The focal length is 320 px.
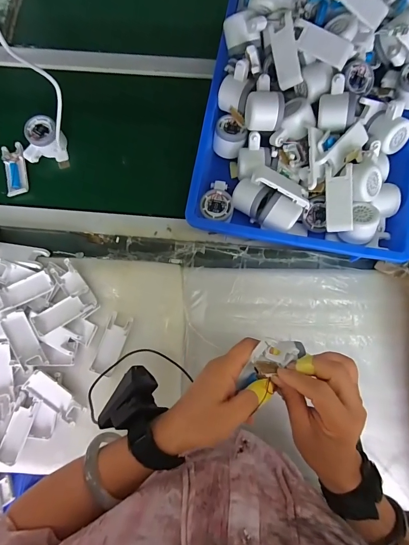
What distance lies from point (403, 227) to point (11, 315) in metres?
0.66

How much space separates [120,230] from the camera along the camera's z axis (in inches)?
22.88

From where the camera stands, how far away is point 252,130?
530 millimetres

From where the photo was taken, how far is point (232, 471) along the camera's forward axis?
0.32m

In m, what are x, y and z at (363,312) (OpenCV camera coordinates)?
(0.272, 0.068, 0.543)

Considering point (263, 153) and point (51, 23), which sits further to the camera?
point (51, 23)

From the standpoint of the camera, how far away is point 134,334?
1.753 ft

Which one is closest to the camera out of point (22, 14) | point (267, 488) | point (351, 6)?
point (267, 488)

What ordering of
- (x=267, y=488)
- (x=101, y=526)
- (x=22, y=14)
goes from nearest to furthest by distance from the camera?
(x=101, y=526) < (x=267, y=488) < (x=22, y=14)

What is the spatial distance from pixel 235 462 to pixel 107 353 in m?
0.28

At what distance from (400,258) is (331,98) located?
27.8 centimetres

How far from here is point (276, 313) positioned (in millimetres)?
552

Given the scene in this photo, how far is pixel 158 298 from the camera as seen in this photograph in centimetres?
54.2

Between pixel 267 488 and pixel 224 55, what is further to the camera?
pixel 224 55

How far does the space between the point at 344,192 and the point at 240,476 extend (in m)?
0.41

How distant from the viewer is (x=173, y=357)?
0.53 m

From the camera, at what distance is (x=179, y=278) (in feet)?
1.84

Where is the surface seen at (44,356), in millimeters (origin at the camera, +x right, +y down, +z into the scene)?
(-263, 137, 520)

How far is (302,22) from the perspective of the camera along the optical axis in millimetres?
505

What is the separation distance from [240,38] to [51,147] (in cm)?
38.6

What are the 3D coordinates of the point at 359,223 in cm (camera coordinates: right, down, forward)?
(24.7, -7.7, 50.3)

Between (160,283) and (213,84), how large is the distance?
1.197 ft

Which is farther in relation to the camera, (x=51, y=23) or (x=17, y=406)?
(x=51, y=23)
